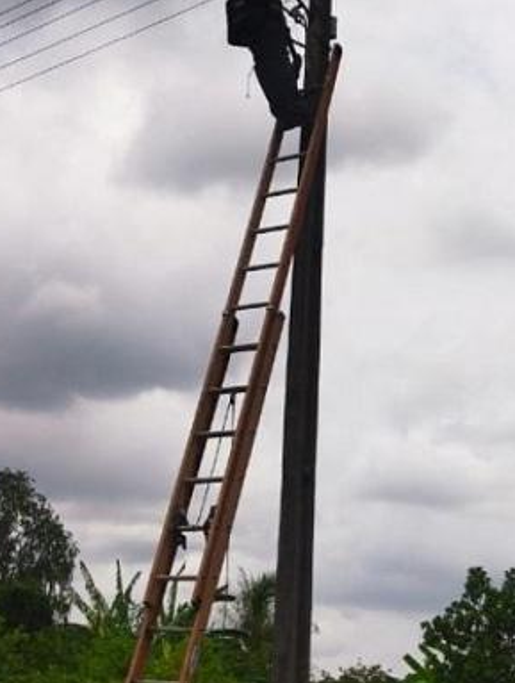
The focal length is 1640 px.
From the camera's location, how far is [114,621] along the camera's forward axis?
22.1 m

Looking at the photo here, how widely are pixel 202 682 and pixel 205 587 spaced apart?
10999 mm

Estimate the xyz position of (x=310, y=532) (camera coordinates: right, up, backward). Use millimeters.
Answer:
(266, -947, -8138)

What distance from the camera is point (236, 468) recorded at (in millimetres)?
7617

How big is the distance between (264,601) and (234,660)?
3054 mm

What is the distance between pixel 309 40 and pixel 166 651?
10.5m

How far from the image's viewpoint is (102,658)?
61.7 ft

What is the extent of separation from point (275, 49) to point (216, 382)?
6.03 feet

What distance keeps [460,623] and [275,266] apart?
11.4 meters

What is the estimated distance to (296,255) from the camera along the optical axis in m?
8.49

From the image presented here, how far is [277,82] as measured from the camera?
28.3 ft

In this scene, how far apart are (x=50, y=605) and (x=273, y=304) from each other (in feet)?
78.4

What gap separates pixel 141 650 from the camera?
7424mm

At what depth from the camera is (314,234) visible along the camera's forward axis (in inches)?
335

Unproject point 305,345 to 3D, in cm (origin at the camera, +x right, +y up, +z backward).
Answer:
(24, -2, -835)

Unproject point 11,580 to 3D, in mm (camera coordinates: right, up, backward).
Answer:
(-4702, -4558, -31127)

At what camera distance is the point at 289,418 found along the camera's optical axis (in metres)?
8.30

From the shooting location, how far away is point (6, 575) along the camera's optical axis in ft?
134

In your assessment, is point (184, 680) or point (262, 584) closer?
point (184, 680)
